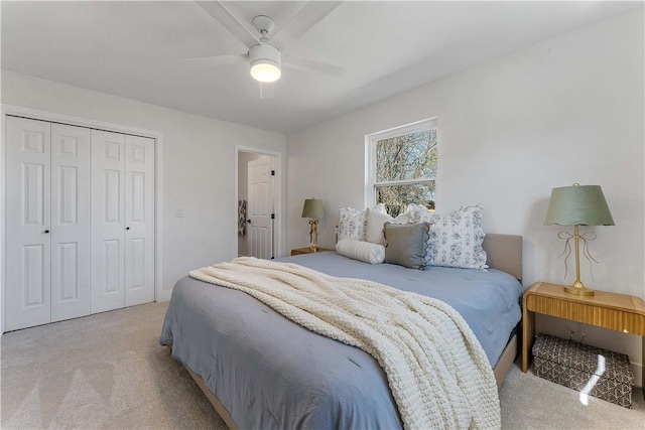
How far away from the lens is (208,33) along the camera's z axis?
79.0 inches

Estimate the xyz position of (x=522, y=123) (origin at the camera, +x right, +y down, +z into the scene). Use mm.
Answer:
(1688, -774, 2266)

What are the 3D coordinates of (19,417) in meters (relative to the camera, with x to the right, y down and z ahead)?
(-1.68, 1.13, 1.49)

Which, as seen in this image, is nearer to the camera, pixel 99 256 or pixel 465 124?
pixel 465 124

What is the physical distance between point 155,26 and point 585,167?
3313mm

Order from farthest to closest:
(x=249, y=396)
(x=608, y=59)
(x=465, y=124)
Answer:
1. (x=465, y=124)
2. (x=608, y=59)
3. (x=249, y=396)

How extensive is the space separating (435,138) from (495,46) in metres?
0.90

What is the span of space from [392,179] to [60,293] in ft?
12.7

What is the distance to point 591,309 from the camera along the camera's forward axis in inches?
65.9

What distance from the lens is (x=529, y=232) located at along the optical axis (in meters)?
2.24

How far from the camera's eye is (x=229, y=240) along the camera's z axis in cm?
412

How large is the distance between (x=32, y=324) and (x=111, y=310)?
2.04 ft

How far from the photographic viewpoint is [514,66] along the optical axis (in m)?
2.29

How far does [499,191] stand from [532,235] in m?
0.44

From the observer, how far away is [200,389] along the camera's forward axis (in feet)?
5.69

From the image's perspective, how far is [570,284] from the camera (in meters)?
2.05

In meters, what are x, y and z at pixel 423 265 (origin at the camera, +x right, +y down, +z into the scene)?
(0.84, 0.42, 2.22)

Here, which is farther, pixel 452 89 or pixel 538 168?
pixel 452 89

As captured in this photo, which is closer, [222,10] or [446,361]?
[446,361]

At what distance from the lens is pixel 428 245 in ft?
7.85

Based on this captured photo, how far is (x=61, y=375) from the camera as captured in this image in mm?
1878

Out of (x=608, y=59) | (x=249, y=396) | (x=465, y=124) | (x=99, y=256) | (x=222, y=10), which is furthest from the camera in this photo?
(x=99, y=256)

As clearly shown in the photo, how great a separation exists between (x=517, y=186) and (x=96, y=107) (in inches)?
172
